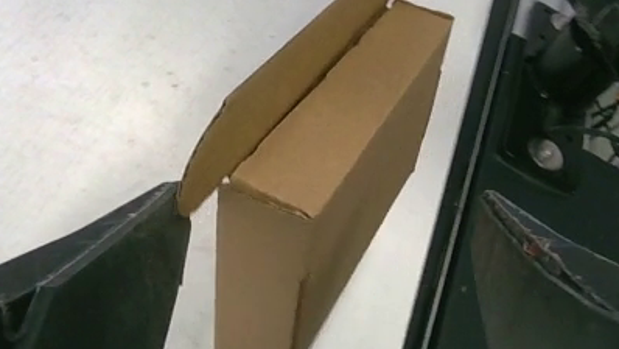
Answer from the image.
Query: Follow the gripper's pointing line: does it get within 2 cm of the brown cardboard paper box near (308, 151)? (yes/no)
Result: yes
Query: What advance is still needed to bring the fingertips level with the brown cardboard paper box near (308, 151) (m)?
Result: 0.021 m
